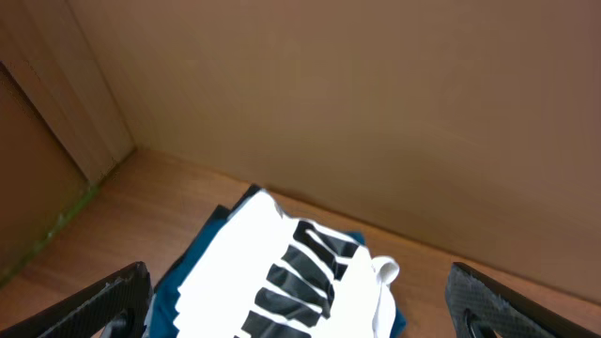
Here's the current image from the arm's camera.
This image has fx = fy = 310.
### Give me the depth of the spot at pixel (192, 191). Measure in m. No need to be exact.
From where the picture was taken, the spot at pixel (192, 191) is about 0.56 metres away.

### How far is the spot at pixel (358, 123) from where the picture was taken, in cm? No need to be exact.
The z-distance from the camera to the spot at pixel (358, 123) is 38 centimetres.

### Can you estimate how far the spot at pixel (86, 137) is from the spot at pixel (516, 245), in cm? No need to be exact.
A string stretched from the spot at pixel (516, 245) to the spot at pixel (86, 137) would measure 71 centimetres.

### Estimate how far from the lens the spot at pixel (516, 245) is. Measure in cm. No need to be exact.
From the lens, the spot at pixel (516, 245) is about 45 centimetres away.

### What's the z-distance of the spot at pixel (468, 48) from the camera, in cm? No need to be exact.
The spot at pixel (468, 48) sits 27 centimetres from the camera.

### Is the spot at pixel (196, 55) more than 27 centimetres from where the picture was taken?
yes

